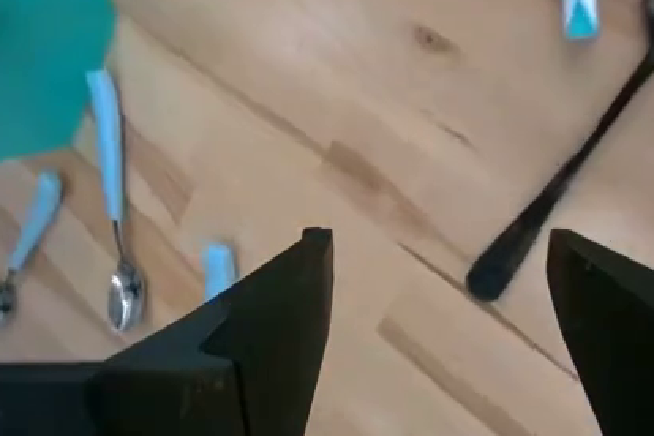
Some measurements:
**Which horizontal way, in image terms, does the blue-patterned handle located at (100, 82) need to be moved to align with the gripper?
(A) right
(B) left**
(A)

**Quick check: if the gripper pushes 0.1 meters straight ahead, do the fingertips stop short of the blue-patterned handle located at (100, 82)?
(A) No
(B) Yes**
(B)

